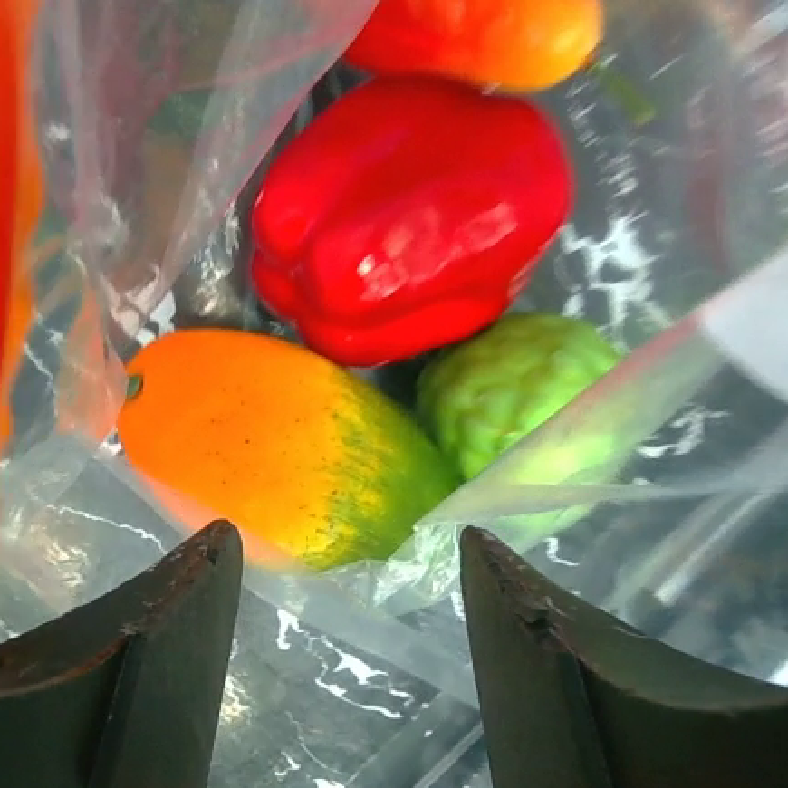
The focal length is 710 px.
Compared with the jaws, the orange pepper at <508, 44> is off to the right.
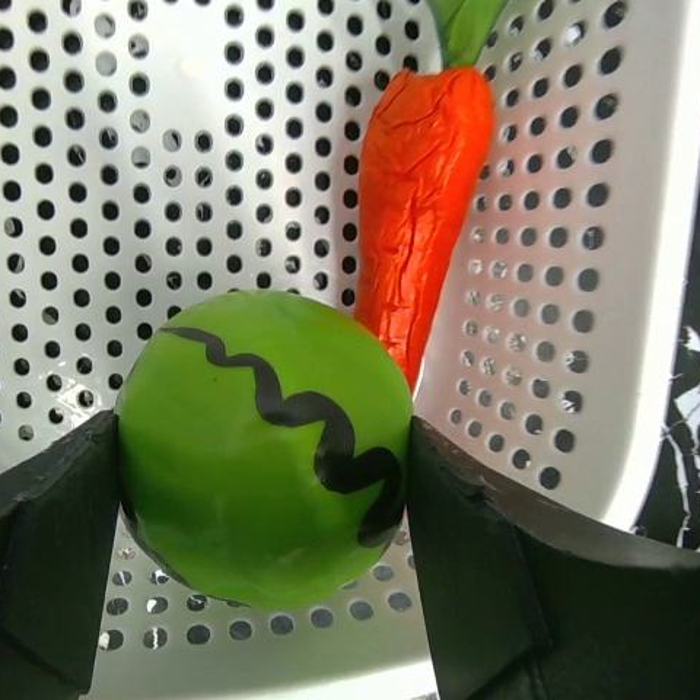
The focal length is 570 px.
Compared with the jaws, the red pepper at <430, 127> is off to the right.
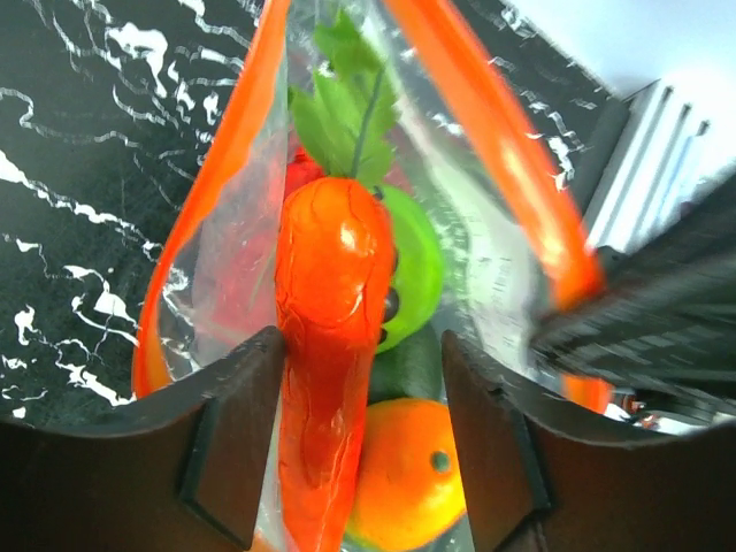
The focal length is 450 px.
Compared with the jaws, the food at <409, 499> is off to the right.
